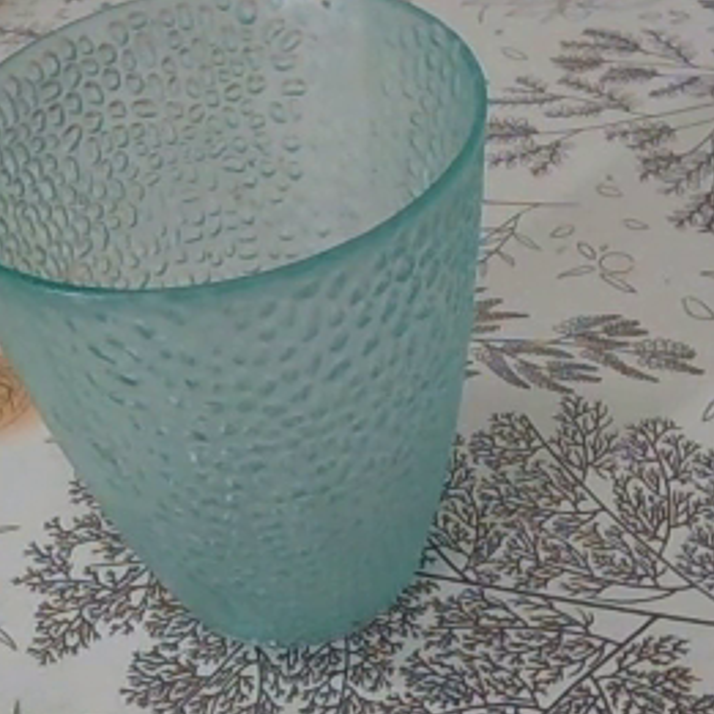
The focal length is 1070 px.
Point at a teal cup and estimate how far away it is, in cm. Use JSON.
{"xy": [231, 315], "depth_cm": 12.1}
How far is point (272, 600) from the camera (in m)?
0.179
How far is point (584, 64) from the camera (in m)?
0.324
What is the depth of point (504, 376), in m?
0.241
